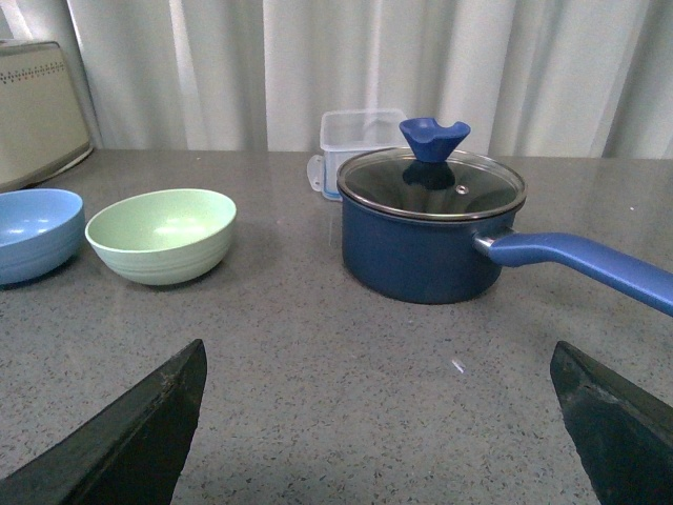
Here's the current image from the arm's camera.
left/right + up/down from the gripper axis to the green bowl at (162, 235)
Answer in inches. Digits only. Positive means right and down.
[-7.5, 5.0]
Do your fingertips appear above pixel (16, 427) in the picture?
yes
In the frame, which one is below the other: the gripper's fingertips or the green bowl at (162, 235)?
the gripper's fingertips
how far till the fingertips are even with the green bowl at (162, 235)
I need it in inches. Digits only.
12.2
